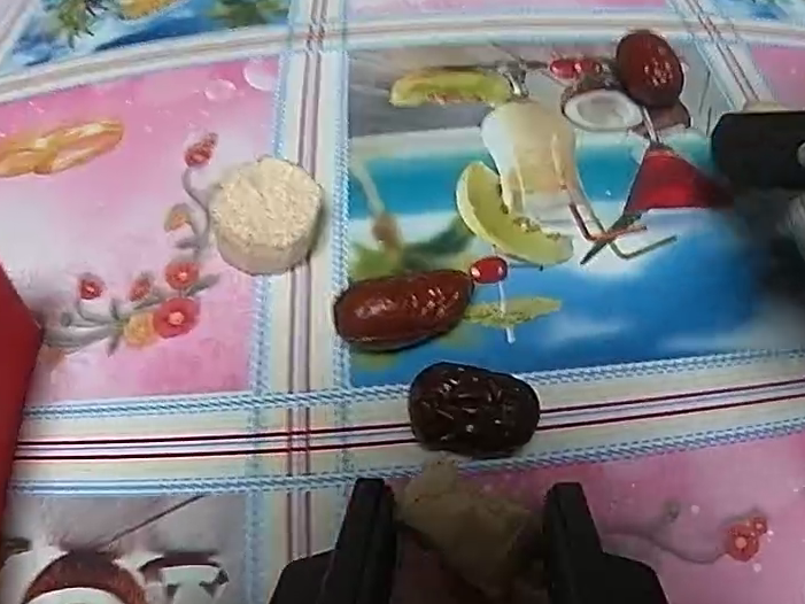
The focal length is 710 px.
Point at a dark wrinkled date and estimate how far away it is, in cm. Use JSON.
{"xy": [473, 410], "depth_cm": 13.9}
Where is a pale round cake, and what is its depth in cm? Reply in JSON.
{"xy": [266, 215], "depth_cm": 16.7}
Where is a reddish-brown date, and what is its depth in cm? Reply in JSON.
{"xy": [404, 307], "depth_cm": 15.5}
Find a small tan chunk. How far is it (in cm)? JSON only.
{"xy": [473, 531], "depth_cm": 13.1}
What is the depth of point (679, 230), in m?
0.187
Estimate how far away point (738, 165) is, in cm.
16.3
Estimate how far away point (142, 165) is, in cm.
19.6
